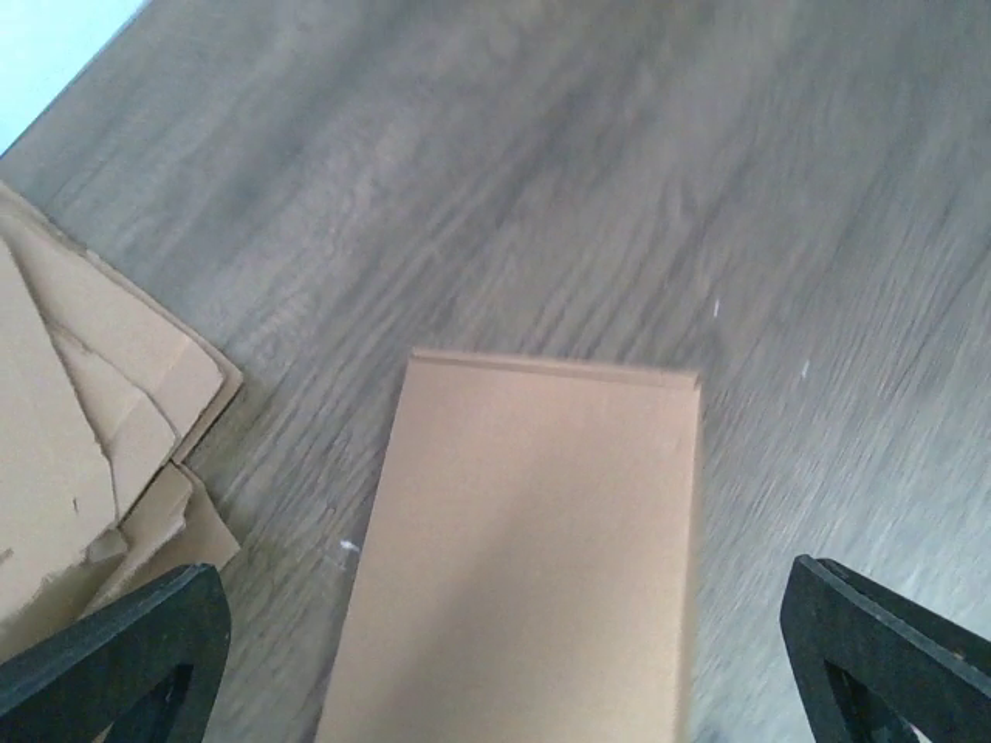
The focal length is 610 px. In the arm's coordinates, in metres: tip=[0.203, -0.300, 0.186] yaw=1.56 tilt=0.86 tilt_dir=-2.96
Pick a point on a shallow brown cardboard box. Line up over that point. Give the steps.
Shallow brown cardboard box: pixel (524, 595)
Spot straight below the gripper: (594, 618)
Offset right in the picture ≈ -0.026 m
Offset up in the picture ≈ 0.009 m
Picture right, in the arm's axes = (cos(yaw), sin(yaw)) = (cos(1.56), sin(1.56)) = (0.011, 1.000)
Picture up, in the arm's axes = (-sin(yaw), cos(yaw)) = (-1.000, 0.011)
Move = offset right × picture right + offset up × picture up = -0.026 × (0.011, 1.000) + 0.009 × (-1.000, 0.011) = (-0.009, -0.026) m
Goal = tip + move = (0.203, -0.300) + (-0.009, -0.026) = (0.194, -0.326) m
Distance to move = √((-0.009)² + (-0.026)²) = 0.028 m
Already lined up (within 0.02 m)? 0.028 ≥ 0.02, so no
